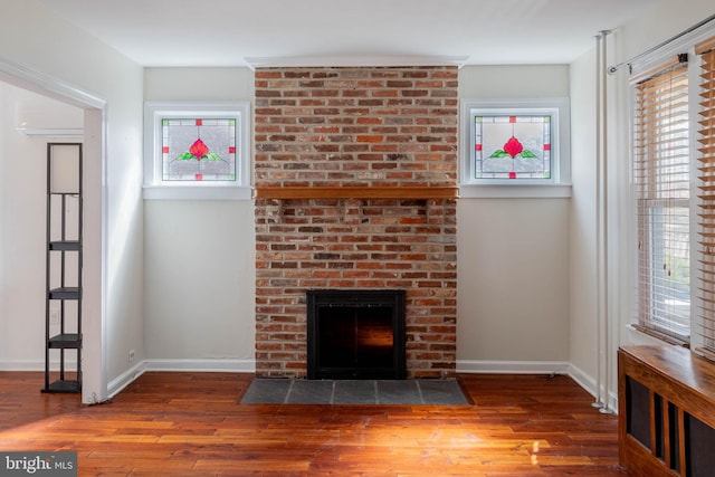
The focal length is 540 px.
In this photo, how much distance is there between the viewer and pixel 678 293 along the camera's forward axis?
10.0 feet

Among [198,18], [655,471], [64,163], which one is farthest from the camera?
[64,163]

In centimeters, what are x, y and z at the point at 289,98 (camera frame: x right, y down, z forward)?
(-54, -111, 432)

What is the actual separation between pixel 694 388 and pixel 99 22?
3.86 m

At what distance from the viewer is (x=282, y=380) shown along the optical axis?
4344 mm

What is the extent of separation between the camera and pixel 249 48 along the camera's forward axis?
4047 millimetres

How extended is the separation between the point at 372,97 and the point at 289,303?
177 cm

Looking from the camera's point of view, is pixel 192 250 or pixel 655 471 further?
pixel 192 250

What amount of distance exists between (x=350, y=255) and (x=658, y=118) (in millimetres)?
2331

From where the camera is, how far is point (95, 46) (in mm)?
3787

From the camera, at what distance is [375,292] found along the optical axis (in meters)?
4.35

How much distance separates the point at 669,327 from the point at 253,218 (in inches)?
124

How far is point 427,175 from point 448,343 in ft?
4.45

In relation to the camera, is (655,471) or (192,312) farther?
(192,312)

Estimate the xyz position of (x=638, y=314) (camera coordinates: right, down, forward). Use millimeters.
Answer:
(1787, 483, 3449)

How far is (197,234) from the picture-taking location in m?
4.63

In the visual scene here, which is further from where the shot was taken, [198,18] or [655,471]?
[198,18]

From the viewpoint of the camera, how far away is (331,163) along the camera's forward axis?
4.32m

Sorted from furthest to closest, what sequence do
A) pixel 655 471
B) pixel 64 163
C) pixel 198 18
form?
pixel 64 163
pixel 198 18
pixel 655 471

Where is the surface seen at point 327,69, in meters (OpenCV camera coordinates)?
(-0.24, -1.34, 4.31)

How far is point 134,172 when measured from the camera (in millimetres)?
4418

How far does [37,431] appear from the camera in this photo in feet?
10.9

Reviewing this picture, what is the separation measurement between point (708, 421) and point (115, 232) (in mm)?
3827
